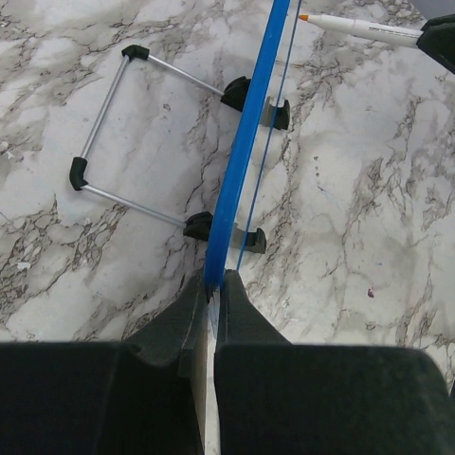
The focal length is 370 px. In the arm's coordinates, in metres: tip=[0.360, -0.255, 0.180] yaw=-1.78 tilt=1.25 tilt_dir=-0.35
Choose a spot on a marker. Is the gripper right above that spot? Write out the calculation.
Marker: at (362, 28)
Spot straight below the gripper: (144, 320)
Error right in the image ≈ 0.091 m
Error up in the image ≈ 0.165 m
Image right, in the arm's axes = (cos(yaw), sin(yaw)) = (cos(-1.78), sin(-1.78)) = (-0.208, -0.978)
Image up, in the arm's axes = (-sin(yaw), cos(yaw)) = (0.978, -0.208)
Move = error right × image right + error up × image up = 0.091 × (-0.208, -0.978) + 0.165 × (0.978, -0.208) = (0.142, -0.123) m
Target = tip + move = (0.360, -0.255) + (0.142, -0.123) = (0.502, -0.378) m
Length of the move = √(0.142² + (-0.123)²) = 0.188 m
Lined up (within 0.02 m)? 0.188 ≥ 0.02, so no
